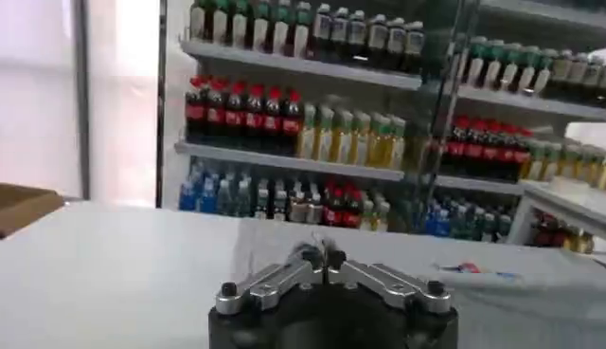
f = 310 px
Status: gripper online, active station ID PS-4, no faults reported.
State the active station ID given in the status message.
PS-4

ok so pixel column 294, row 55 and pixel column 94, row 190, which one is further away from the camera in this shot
pixel column 94, row 190

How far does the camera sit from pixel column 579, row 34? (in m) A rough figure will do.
1.4

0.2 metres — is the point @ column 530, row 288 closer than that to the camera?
nope

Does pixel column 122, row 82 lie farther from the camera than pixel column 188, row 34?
yep

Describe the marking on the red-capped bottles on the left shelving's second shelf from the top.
Red labels with white lettering

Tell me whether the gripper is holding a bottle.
No, it isn't holding a bottle.

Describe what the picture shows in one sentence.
A gripper's metal jaws point toward a white surface, with shelves of bottled drinks in various colours behind it.

